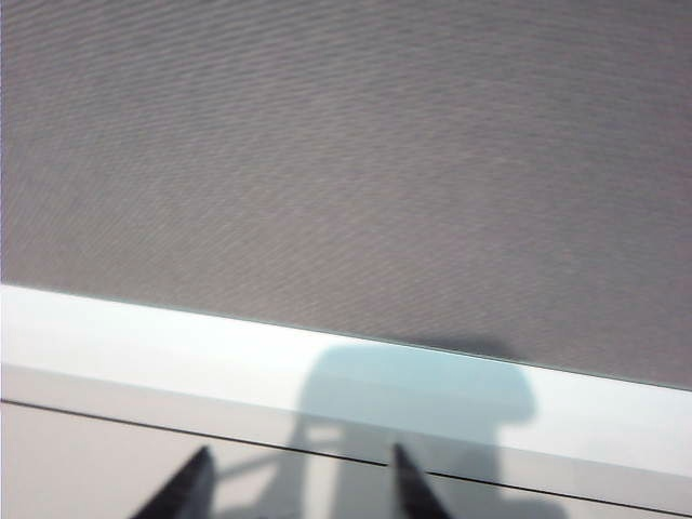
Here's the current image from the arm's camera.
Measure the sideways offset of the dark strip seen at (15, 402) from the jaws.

About 11.9 cm to the left, I think.

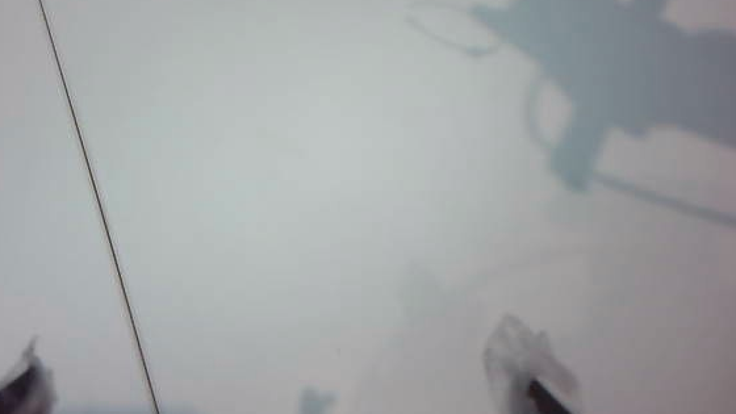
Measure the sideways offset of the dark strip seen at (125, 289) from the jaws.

About 8.9 cm to the left, I think.

